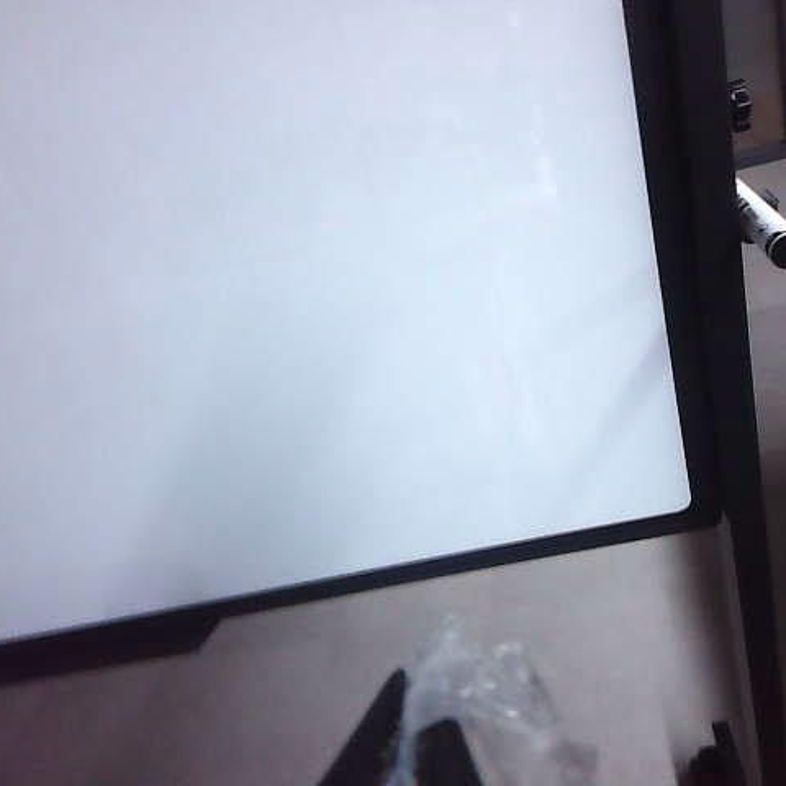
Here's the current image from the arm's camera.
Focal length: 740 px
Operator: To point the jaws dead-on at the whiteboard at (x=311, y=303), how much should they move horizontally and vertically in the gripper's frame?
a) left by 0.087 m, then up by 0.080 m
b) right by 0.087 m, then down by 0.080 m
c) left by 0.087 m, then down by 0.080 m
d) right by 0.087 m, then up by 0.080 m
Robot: c
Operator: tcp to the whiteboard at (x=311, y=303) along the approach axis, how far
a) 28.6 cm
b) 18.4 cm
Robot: a
